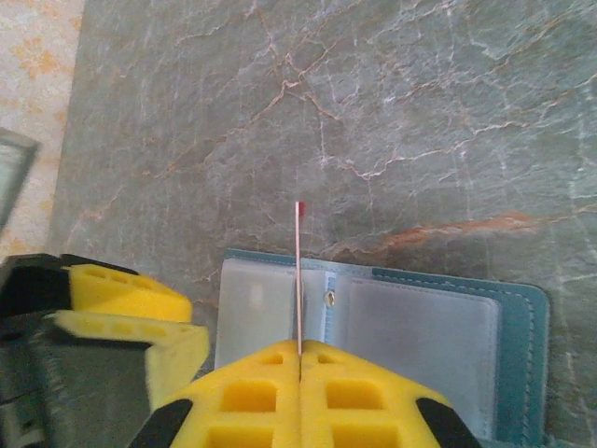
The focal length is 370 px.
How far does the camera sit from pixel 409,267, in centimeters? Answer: 13.7 centimeters
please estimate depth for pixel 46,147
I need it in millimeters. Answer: 553 millimeters
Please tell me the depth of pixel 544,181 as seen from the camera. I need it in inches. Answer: 4.3 inches
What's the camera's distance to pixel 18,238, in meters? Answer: 0.551 meters
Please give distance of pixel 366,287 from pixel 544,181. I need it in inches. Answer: 2.9 inches
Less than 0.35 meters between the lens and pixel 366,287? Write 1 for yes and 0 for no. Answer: 1
